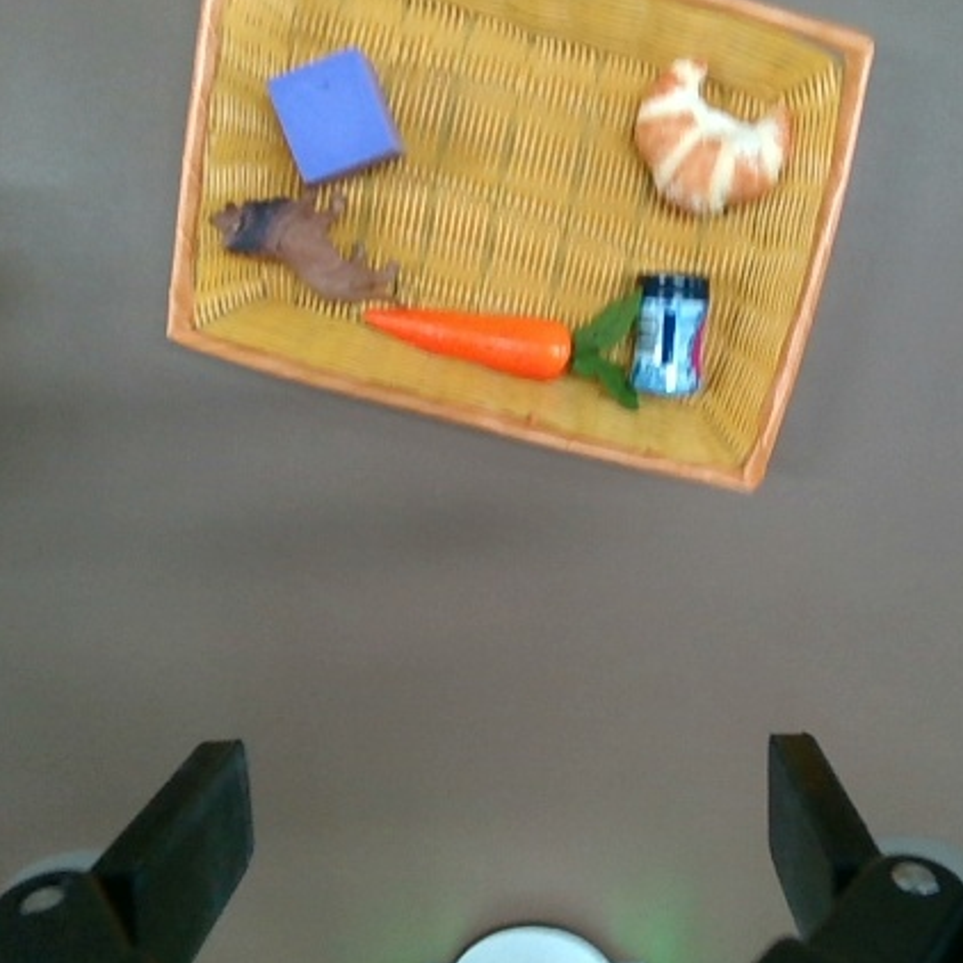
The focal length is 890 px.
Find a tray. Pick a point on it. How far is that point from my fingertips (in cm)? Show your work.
Where the fingertips would meet: pixel (513, 749), depth ≈ 16.4 cm
Tray: pixel (772, 334), depth ≈ 57.8 cm
Forward = object depth − fingertip depth = 57.8 − 16.4 = 41.4 cm
Right of the fingertips ≈ 14.2 cm
Down from the fingertips ≈ -12.1 cm
Total distance = √(forward² + right² + down²) = √(41.4² + 14.2² + (-12.1)²) = 45.4 cm
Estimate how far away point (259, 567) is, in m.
0.636
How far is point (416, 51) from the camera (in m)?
0.578
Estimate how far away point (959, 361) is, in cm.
61.9
